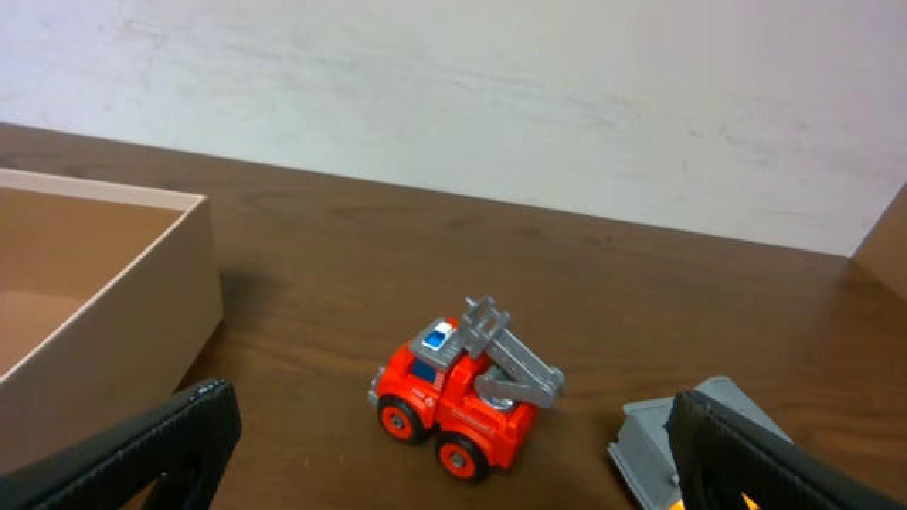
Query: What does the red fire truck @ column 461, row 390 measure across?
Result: About 0.081 meters, judging by the image.
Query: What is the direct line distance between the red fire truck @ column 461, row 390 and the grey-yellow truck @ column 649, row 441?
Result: I'd say 0.101 meters.
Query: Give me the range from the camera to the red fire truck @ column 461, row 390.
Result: The camera is 0.253 meters from the red fire truck @ column 461, row 390.
